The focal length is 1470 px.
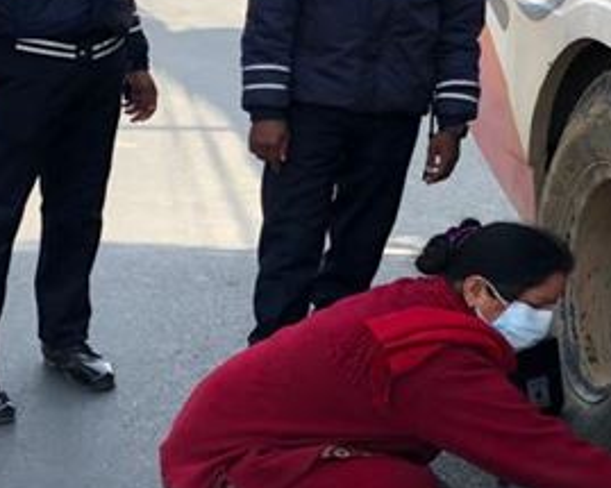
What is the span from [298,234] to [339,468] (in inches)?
44.2

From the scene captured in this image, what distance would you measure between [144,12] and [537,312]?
10116mm

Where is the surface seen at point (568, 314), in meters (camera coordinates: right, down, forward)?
(0.68, 0.18, 3.81)

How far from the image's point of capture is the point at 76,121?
403 cm

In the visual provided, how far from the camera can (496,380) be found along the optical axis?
2731 millimetres

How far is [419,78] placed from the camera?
3812 mm

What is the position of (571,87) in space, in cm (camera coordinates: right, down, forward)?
(71, -42, 390)

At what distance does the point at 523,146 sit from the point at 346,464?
144 cm

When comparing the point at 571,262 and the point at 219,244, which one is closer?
the point at 571,262

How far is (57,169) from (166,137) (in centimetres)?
355

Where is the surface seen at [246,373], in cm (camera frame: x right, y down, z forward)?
(-12, 26, 297)

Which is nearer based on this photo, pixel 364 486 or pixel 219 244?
pixel 364 486

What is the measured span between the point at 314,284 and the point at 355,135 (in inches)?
18.6

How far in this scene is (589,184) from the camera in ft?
11.6

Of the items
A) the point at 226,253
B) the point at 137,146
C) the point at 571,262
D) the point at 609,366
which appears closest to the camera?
the point at 571,262

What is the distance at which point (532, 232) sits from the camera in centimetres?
282

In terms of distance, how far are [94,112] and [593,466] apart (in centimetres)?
188

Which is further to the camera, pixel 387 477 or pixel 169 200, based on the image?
pixel 169 200

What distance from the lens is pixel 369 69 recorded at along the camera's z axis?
3.74 m

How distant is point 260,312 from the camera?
4.03 meters

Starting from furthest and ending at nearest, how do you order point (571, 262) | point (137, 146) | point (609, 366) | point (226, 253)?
point (137, 146) → point (226, 253) → point (609, 366) → point (571, 262)

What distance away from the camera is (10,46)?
3721 mm

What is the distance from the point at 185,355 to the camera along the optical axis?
4.50 meters
